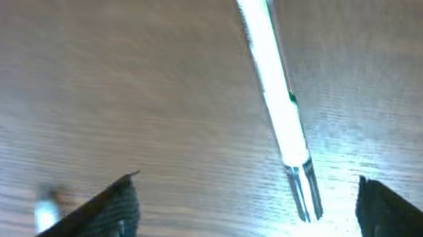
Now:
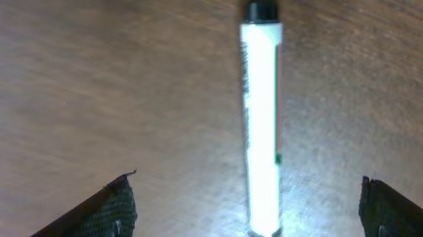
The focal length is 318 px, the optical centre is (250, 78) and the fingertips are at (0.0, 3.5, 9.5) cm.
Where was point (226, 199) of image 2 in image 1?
[258, 145]
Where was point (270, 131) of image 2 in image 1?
[280, 74]
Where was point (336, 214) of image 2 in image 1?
[358, 139]
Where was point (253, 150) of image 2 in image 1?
[268, 94]
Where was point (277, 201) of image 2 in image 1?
[302, 134]
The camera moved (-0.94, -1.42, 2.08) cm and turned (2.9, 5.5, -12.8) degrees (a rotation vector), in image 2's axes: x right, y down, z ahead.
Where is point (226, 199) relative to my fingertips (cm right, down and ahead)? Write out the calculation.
In image 1: (258, 145)
Lens distortion: small
Corrected for the turn = (258, 145) rotated by (-2.9, -5.5, 12.8) degrees = (210, 159)
Disparity in y = 159 − 199 = -40 px
Pixels from centre = 159 − 78 = 81 px
Depth = (focal length × move down − pixels from centre × move ahead) / disparity = (318 × (-1.42) − 81 × 2.08) / (-40) = (-451.56 − 168.48) / (-40) = -620.04 / (-40) = 15.5 cm
Right of the camera = (x − centre x) × depth / focal length = (226 − 250) × 15.5 / 318 = -1.2 cm
Down from the camera = (y − centre y) × depth / focal length = (199 − 78) × 15.5 / 318 = 5.9 cm
Offset = (right, down, depth) − fingertips = (-1.2, 5.9, 15.5) − (0.0, 3.5, 9.5) = (-1.2, 2.4, 6.0) cm
If I closed now, would that point be between the fingertips? no
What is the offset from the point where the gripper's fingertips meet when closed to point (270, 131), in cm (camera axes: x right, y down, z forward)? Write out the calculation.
In image 1: (280, 74)
Lens distortion: small
Corrected for the turn = (280, 74) rotated by (-2.9, -5.5, 12.8) degrees = (248, 93)
Disparity in y = 93 − 131 = -38 px
Pixels from centre = 93 − 78 = 15 px
Depth = (focal length × move down − pixels from centre × move ahead) / disparity = (318 × (-1.42) − 15 × 2.08) / (-38) = (-451.56 − 31.2) / (-38) = -482.76 / (-38) = 12.7 cm
Right of the camera = (x − centre x) × depth / focal length = (270 − 250) × 12.7 / 318 = 0.8 cm
Down from the camera = (y − centre y) × depth / focal length = (131 − 78) × 12.7 / 318 = 2.1 cm
Offset = (right, down, depth) − fingertips = (0.8, 2.1, 12.7) − (0.0, 3.5, 9.5) = (0.8, -1.4, 3.2) cm
If I closed now, would that point be between the fingertips? no
